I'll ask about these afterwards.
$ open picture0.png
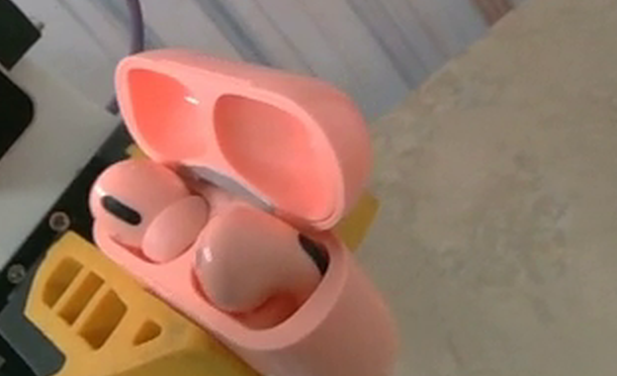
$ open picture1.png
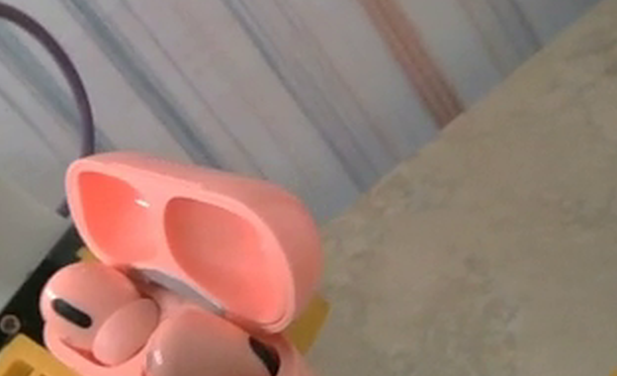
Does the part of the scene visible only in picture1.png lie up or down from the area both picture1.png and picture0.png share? up
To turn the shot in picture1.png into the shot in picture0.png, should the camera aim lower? yes
